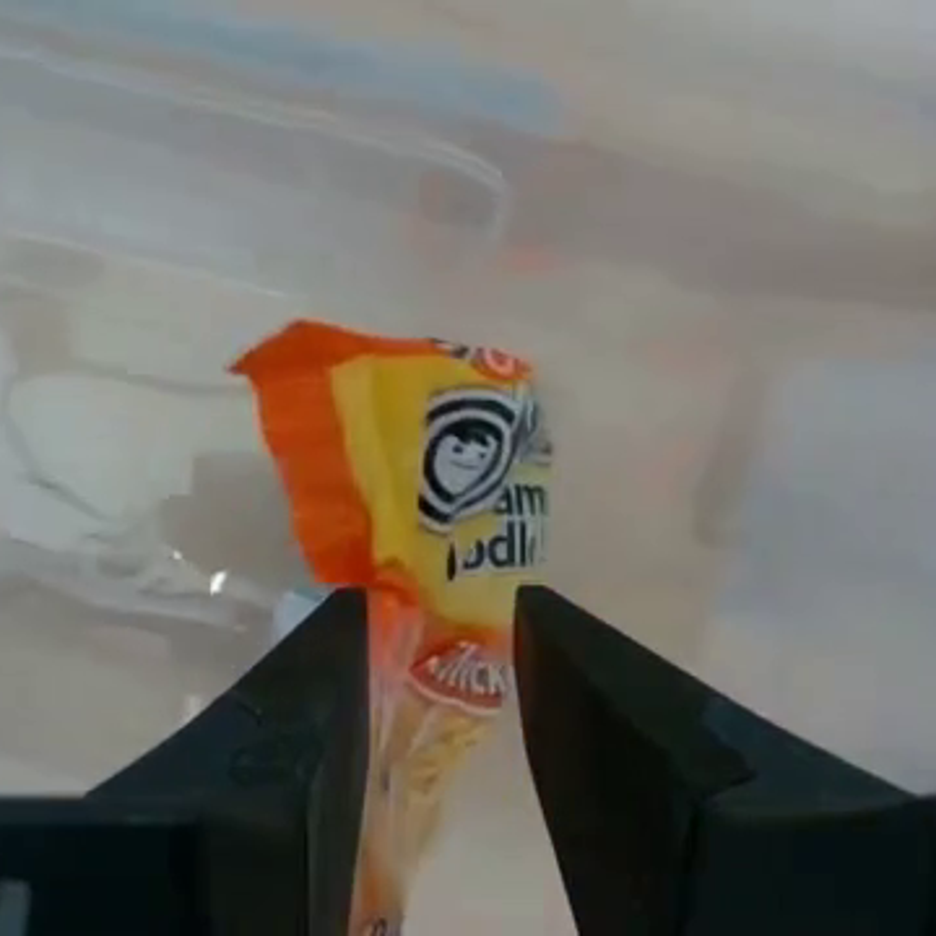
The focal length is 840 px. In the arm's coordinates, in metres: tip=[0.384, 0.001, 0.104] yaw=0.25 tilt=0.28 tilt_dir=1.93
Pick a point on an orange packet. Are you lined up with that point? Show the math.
Orange packet: at (425, 562)
Where the gripper would land: (447, 598)
Error right in the image ≈ -0.004 m
Error up in the image ≈ 0.005 m
Image right, in the arm's axes = (cos(yaw), sin(yaw)) = (cos(0.25), sin(0.25)) = (0.969, 0.247)
Image up, in the arm's axes = (-sin(yaw), cos(yaw)) = (-0.247, 0.969)
Move = error right × image right + error up × image up = -0.004 × (0.969, 0.247) + 0.005 × (-0.247, 0.969) = (-0.005, 0.004) m
Target = tip + move = (0.384, 0.001) + (-0.005, 0.004) = (0.379, 0.005) m
Distance to move = √((-0.005)² + 0.004²) = 0.006 m
Lined up (within 0.02 m)? 0.006 < 0.02, so yes
